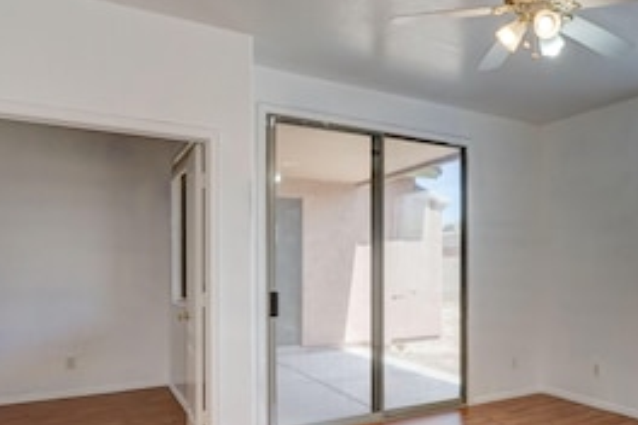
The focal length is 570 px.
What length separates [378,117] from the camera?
15.7 ft

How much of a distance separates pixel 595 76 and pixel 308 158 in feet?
7.49

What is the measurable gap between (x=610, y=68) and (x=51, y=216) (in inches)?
209

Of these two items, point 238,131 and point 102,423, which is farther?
point 102,423

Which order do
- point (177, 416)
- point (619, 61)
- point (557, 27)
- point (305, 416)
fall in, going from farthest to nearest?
point (177, 416) > point (305, 416) > point (619, 61) > point (557, 27)

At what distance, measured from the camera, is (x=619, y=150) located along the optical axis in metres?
4.48

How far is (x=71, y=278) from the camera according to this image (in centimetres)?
646

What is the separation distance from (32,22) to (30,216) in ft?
10.5

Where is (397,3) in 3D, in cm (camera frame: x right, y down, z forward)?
(46, -110, 314)

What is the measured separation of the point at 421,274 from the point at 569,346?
1614mm

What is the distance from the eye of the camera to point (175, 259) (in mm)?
5886

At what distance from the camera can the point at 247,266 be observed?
389 centimetres

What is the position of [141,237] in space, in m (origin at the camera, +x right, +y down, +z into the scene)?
(-1.66, 0.31, 6.70)

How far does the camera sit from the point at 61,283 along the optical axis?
21.1 feet

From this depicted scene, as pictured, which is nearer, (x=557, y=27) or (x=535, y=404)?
(x=557, y=27)

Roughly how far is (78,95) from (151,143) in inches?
128

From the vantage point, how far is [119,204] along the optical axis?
21.9 ft

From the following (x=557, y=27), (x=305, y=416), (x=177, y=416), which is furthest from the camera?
(x=177, y=416)

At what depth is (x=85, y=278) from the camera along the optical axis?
650 centimetres

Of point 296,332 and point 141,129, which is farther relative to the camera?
point 296,332

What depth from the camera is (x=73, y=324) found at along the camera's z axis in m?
6.42

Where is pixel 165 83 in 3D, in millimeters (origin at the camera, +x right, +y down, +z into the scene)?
(-779, -718, 3776)

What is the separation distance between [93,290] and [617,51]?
5.52 metres
